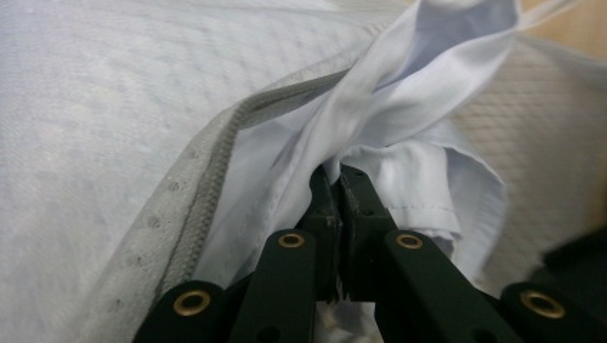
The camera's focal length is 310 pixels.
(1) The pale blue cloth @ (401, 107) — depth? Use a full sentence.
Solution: The range from the camera to the pale blue cloth @ (401, 107) is 114 mm.
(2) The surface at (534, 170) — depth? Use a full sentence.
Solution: The range from the camera to the surface at (534, 170) is 146 mm.
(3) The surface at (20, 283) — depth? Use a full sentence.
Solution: The range from the camera to the surface at (20, 283) is 132 mm.
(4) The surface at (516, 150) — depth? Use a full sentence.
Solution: The range from the camera to the surface at (516, 150) is 150 mm.
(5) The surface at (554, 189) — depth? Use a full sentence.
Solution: The range from the camera to the surface at (554, 189) is 142 mm.
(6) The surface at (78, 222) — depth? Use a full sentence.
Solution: The range from the camera to the surface at (78, 222) is 142 mm.
